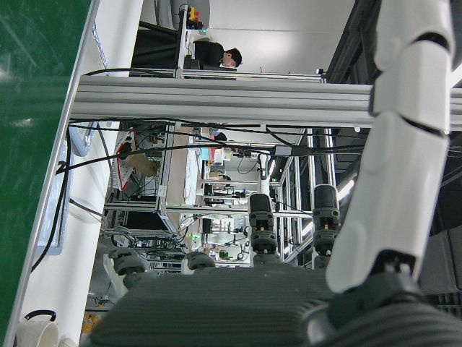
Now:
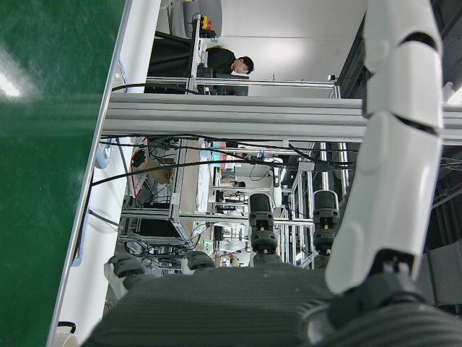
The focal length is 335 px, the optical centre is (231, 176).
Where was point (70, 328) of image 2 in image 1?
[49, 316]
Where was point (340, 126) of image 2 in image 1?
[316, 110]
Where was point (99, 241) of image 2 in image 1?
[82, 231]
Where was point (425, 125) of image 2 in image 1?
moved
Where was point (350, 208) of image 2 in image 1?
moved
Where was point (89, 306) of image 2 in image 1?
[71, 295]
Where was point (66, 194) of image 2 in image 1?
[30, 169]
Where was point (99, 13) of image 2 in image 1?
out of view
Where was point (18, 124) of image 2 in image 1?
out of view
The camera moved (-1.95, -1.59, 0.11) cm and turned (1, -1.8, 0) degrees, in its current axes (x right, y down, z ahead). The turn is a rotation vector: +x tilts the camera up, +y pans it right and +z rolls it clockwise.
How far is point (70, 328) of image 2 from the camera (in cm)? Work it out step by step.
In image 1: (49, 316)
Lens distortion: small
With the camera's turn undone = (49, 316) rotated by (-1, 1.8, 0) degrees = (61, 321)
Parallax in x = 61 - 70 = -9 px, too small to triangulate
Depth by eye ≈ 75.2 cm
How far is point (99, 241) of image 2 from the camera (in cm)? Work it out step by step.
In image 1: (82, 231)
Lens distortion: small
With the camera's turn undone = (82, 231) rotated by (-1, 1.8, 0) degrees = (94, 236)
Parallax in x = 94 - 99 = -5 px, too small to triangulate
Depth by eye ≈ 102.0 cm
